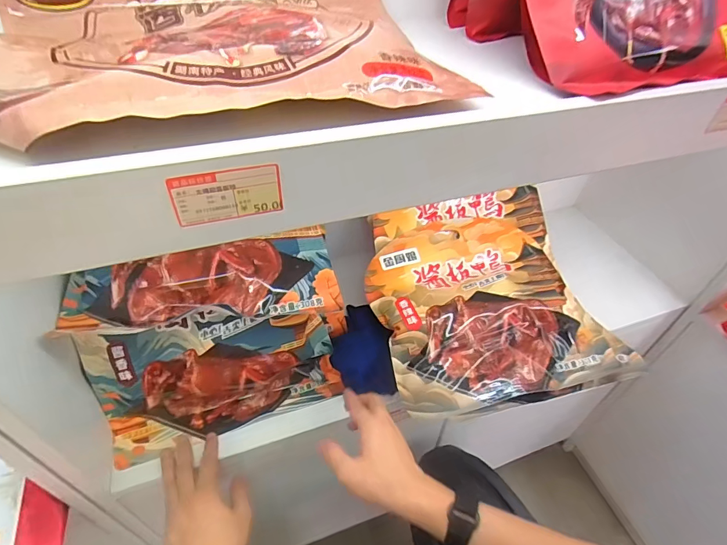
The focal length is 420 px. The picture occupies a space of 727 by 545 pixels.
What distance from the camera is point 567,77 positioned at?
372 mm

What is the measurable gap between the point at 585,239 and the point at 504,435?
717 mm

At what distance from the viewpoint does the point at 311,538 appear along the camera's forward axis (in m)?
0.820

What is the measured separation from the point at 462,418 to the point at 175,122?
0.449 m

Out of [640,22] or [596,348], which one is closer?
[640,22]

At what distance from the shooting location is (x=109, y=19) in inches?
15.63

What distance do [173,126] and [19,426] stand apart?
300 millimetres

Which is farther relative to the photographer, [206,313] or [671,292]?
[671,292]

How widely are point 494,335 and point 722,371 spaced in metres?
0.478

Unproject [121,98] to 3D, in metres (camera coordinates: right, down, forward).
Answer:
(-0.153, -0.110, 0.263)

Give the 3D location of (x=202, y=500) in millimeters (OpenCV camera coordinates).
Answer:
(-182, 257, 468)

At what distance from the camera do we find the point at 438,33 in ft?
1.622

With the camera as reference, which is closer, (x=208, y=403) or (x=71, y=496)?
(x=71, y=496)

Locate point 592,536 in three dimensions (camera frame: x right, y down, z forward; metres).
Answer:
(0.644, 0.744, 1.174)

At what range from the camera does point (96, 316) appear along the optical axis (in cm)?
47.1

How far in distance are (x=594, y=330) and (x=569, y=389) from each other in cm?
10.4

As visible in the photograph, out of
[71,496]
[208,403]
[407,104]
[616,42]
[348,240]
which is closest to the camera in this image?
[407,104]

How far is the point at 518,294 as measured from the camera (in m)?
0.615

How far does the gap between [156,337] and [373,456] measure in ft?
0.943

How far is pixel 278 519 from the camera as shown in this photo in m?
0.830

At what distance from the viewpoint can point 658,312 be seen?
83.9 centimetres

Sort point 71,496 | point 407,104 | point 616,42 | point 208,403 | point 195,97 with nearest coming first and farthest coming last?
point 195,97 → point 407,104 → point 616,42 → point 71,496 → point 208,403

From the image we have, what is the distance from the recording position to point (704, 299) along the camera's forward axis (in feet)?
2.401
